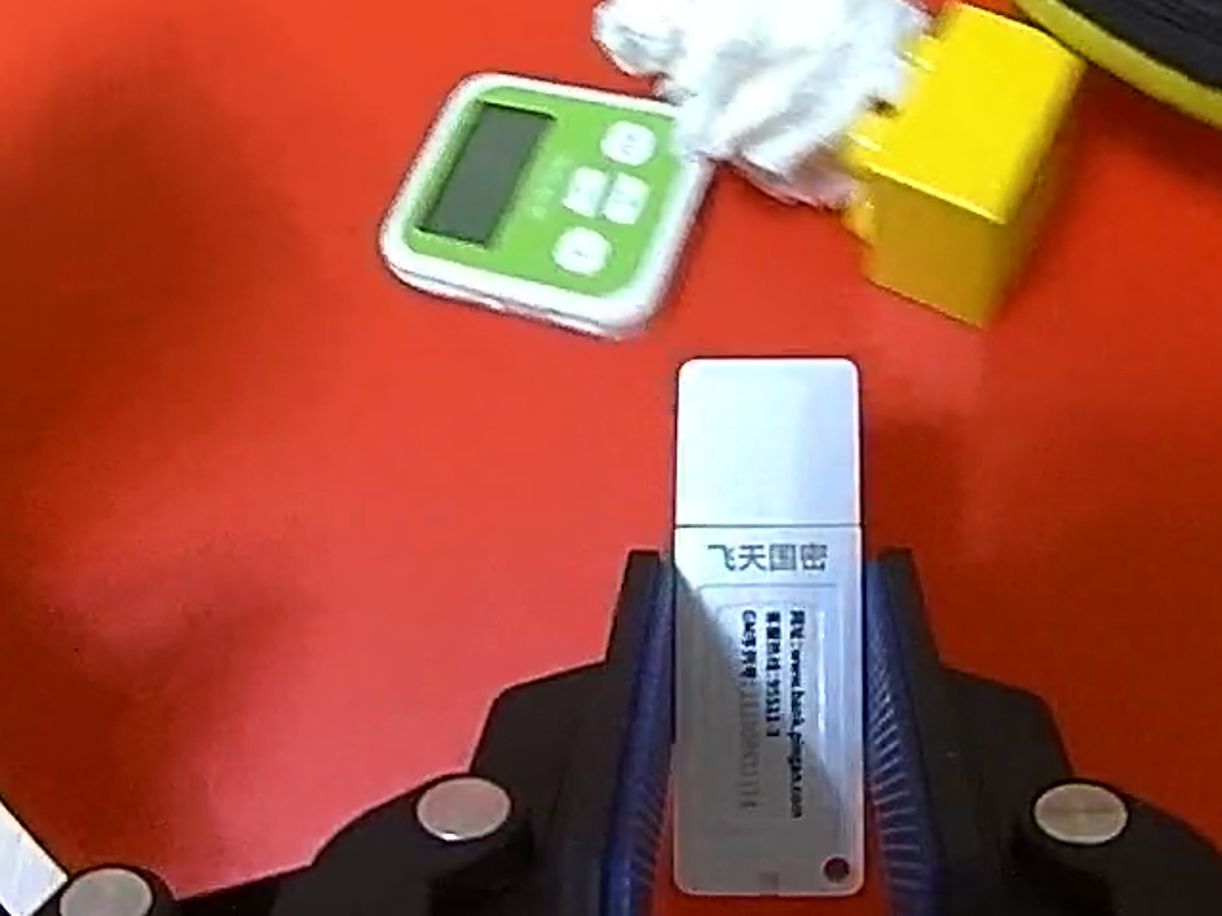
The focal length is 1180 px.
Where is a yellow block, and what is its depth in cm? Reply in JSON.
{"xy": [964, 188], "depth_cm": 14.7}
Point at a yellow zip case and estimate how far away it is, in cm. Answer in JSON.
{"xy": [1221, 0], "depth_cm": 13.5}
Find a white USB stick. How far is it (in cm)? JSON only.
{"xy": [765, 591], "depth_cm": 11.8}
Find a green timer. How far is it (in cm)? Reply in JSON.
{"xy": [547, 205], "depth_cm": 18.1}
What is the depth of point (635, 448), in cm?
16.8
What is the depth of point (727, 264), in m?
0.18
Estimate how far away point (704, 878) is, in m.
0.11
